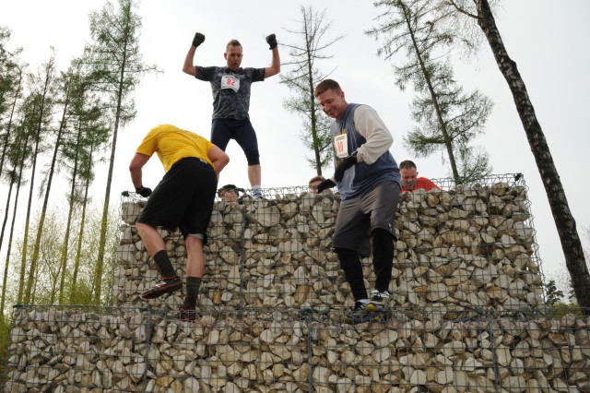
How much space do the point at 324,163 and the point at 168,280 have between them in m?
7.90

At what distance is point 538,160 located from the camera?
4.99 meters

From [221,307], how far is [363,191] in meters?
1.59

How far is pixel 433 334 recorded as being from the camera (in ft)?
9.32

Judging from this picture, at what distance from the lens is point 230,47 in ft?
15.3

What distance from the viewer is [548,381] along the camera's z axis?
2.71m

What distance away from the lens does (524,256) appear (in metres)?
3.74

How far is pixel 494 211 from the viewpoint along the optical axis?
154 inches

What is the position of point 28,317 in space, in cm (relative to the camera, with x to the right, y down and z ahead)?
(-201, 91, 348)

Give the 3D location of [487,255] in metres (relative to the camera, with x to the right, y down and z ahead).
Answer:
(1.58, 0.48, 3.79)

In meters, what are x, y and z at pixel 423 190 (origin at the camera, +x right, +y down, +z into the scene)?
(1.14, -0.05, 4.09)

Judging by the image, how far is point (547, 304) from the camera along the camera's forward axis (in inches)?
142

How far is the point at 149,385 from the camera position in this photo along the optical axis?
3.01 m

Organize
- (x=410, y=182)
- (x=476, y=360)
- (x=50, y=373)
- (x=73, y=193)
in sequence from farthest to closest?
1. (x=73, y=193)
2. (x=410, y=182)
3. (x=50, y=373)
4. (x=476, y=360)

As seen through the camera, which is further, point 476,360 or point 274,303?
point 274,303

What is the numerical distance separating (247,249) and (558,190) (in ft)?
10.8

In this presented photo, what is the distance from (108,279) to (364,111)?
29.2 ft

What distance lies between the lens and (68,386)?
318cm

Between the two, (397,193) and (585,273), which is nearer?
(397,193)

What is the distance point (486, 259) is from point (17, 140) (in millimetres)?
13792

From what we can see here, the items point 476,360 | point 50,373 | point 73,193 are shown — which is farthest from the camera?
point 73,193

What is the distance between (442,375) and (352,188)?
1.38 meters

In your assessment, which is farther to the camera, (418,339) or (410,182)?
(410,182)
